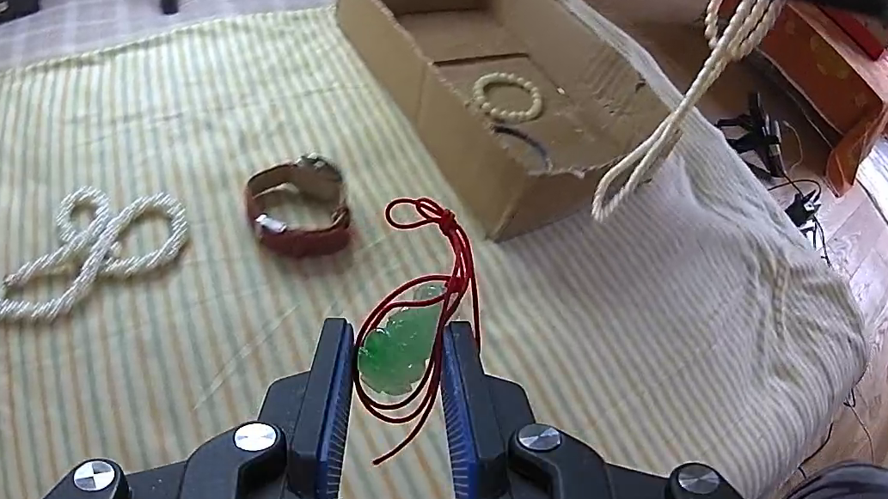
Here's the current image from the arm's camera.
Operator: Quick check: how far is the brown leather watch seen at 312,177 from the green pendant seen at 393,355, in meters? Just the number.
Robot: 0.199
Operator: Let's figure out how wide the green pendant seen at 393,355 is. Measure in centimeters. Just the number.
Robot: 1.5
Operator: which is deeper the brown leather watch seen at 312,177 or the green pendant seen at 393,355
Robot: brown leather watch
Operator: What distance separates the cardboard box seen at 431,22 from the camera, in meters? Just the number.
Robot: 0.461
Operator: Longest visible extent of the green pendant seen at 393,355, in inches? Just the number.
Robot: 0.9
